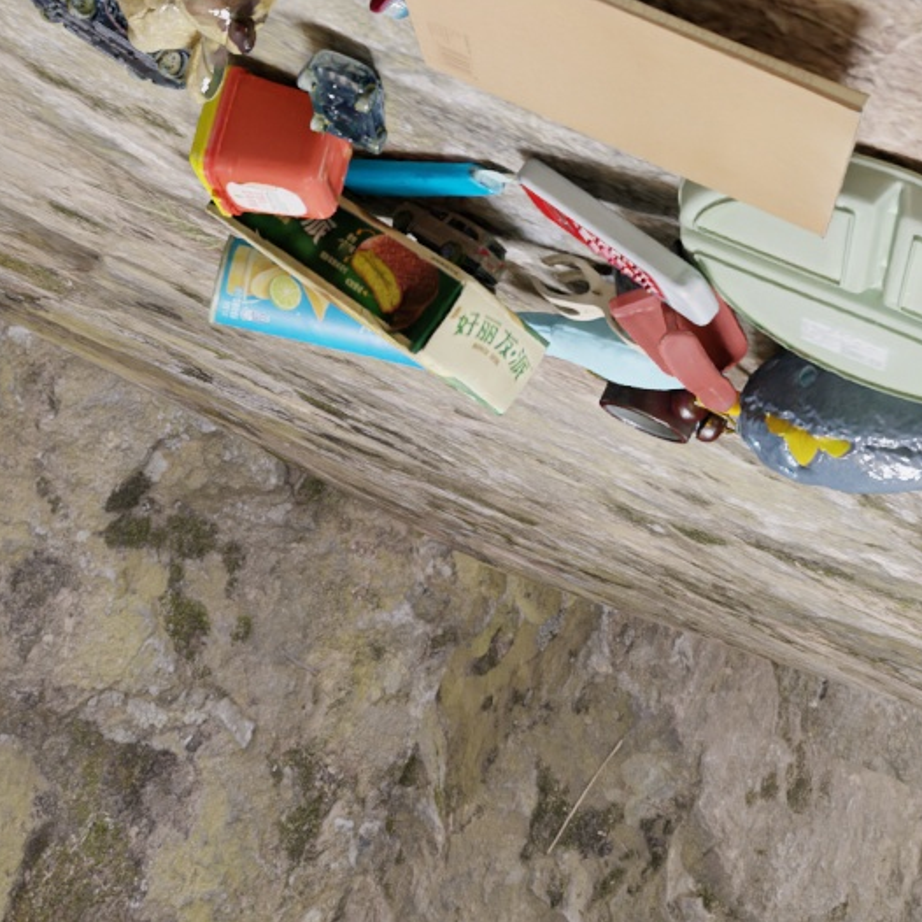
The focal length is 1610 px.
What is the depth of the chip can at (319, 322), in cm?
123.4
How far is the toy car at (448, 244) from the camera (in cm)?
109.0
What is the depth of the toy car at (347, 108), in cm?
89.5
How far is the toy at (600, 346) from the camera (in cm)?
114.2
